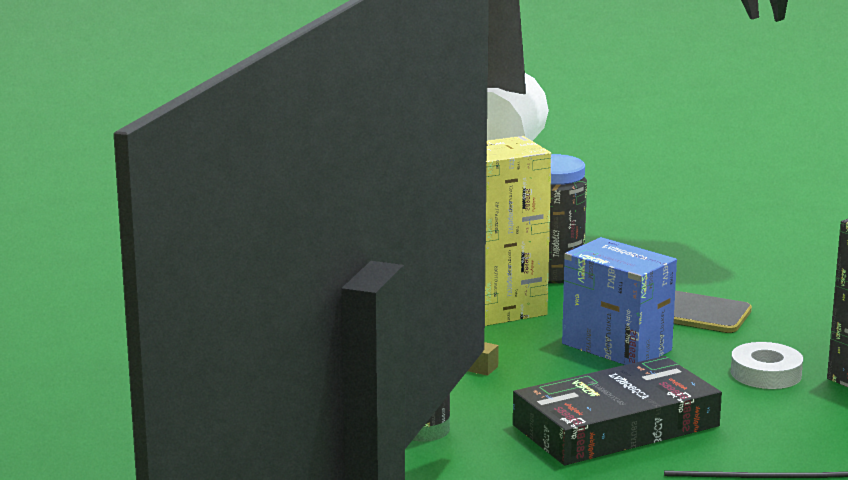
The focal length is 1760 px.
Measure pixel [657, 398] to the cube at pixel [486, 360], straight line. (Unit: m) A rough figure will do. 0.2
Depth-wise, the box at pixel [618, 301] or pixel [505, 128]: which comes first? box at pixel [618, 301]
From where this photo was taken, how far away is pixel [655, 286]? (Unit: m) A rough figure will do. 1.7
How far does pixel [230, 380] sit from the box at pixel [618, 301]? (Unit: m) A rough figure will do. 0.8
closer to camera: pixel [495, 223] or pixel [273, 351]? pixel [273, 351]
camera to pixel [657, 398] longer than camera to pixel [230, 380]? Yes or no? yes
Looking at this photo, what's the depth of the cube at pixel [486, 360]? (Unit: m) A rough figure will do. 1.7
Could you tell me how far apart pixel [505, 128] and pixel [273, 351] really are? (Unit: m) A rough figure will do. 0.9
